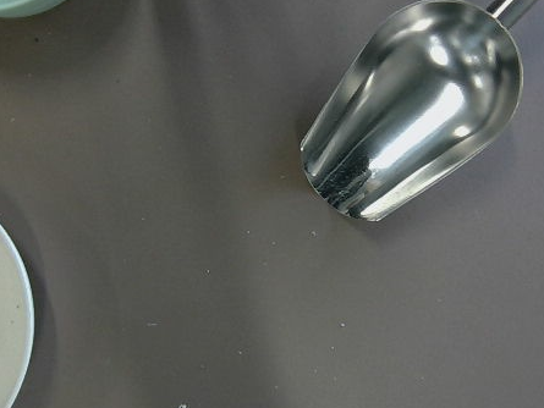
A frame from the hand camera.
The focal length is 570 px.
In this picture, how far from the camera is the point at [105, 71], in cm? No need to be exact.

~39 centimetres

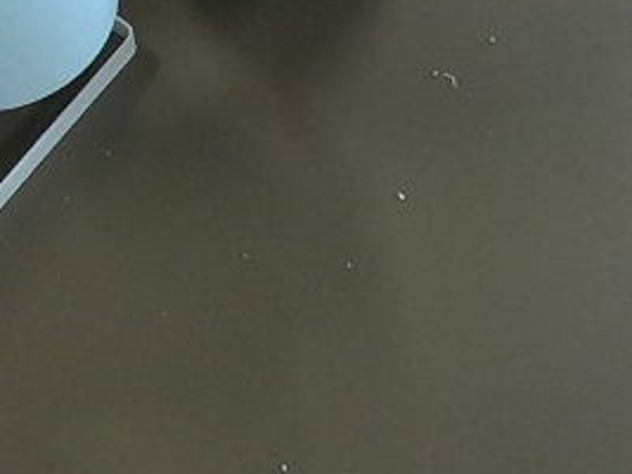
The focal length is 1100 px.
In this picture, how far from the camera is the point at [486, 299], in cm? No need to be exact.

~42 centimetres

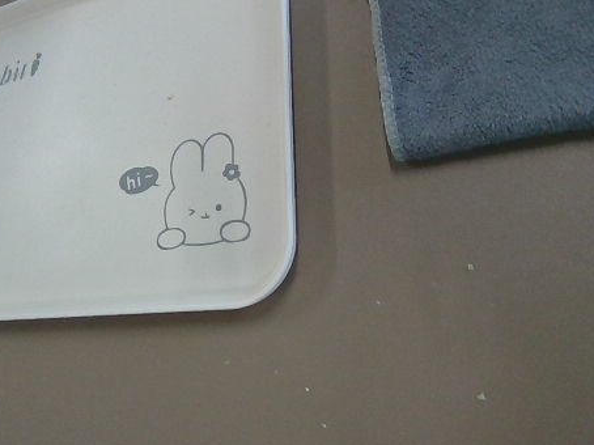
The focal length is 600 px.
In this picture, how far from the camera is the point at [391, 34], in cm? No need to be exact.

~30 centimetres

